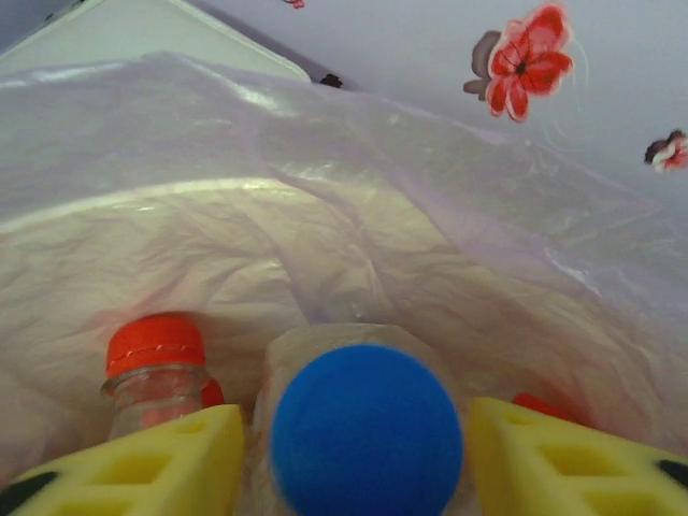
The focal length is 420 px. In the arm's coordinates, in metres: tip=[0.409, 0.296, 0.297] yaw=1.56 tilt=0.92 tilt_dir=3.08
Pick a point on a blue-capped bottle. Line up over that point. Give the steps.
Blue-capped bottle: at (366, 430)
Where the gripper would land: (354, 422)
Error right in the image ~ 0.001 m
Error up in the image ~ -0.003 m
Image right, in the arm's axes = (cos(yaw), sin(yaw)) = (cos(1.56), sin(1.56)) = (0.011, 1.000)
Image up, in the arm's axes = (-sin(yaw), cos(yaw)) = (-1.000, 0.011)
Move = error right * image right + error up * image up = 0.001 * (0.011, 1.000) + (-0.003) * (-1.000, 0.011) = (0.003, 0.001) m
New position = tip + move = (0.409, 0.296) + (0.003, 0.001) = (0.412, 0.297) m
Distance to move = sqrt(0.003**2 + 0.001**2) = 0.003 m
Lined up before the move (within 0.02 m)? 0.003 < 0.02, so yes
